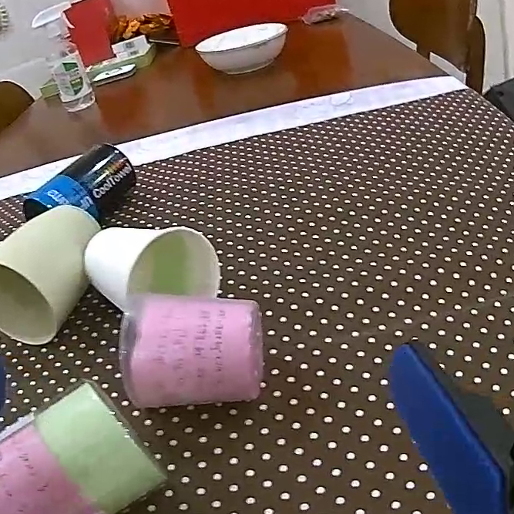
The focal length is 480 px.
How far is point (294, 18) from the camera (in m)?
1.103
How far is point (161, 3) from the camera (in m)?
1.281
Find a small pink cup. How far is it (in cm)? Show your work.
Location: (185, 351)
Endpoints: (120, 351), (263, 351)
Size in pixels = 263 − 120 = 143 px
Real size ≈ 7.7 cm
Distance from the camera = focal length × real size ÷ size in pixels = 480 × 7.7 ÷ 143 = 25.8 cm
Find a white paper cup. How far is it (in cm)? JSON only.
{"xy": [125, 261], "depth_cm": 29.7}
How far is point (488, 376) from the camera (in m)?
0.216
